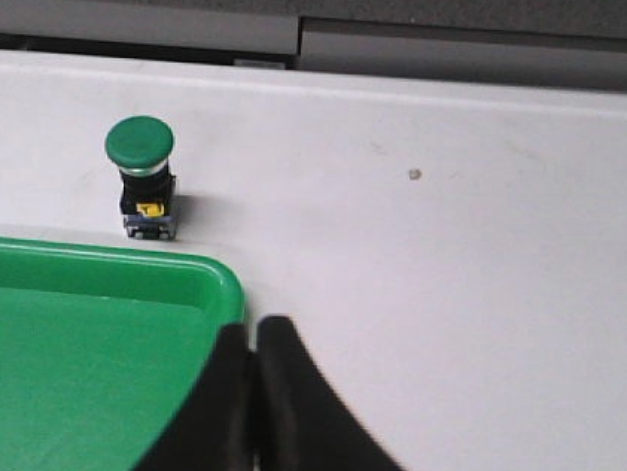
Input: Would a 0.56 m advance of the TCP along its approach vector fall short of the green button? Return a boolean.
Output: False
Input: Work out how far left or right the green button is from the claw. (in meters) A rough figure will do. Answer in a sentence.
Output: Compared with the fingertips, the green button sits off to the side by 0.07 m left.
